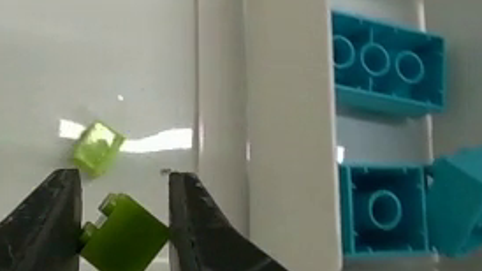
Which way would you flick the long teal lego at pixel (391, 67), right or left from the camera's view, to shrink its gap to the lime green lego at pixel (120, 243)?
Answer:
left
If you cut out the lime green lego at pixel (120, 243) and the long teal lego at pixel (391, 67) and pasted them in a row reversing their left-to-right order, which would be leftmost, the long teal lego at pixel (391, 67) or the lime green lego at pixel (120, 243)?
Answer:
the long teal lego
